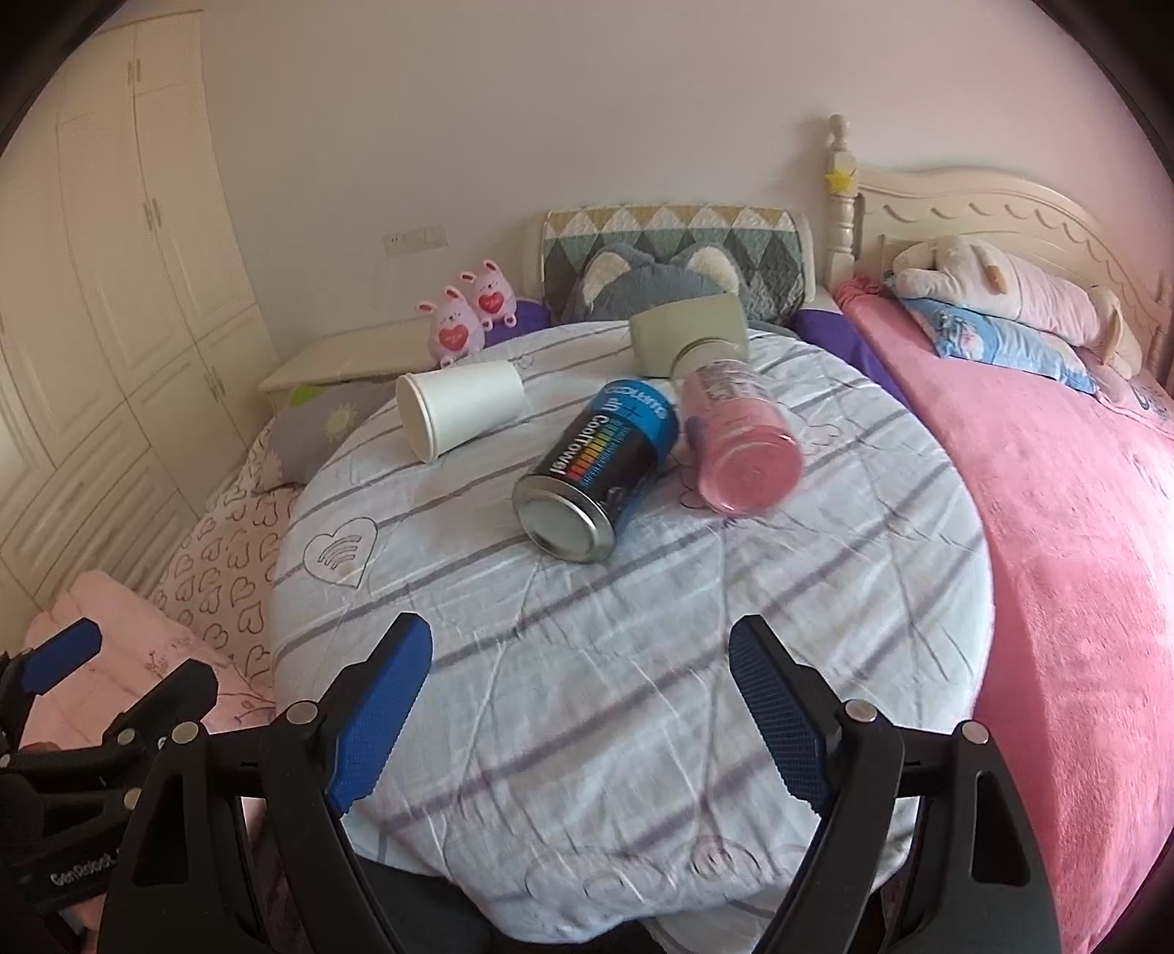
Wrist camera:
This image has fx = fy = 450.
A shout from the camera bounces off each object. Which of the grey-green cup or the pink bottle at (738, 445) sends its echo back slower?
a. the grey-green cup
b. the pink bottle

a. the grey-green cup

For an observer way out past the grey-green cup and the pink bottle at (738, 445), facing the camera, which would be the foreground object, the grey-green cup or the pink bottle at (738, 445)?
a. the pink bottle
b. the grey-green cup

b. the grey-green cup

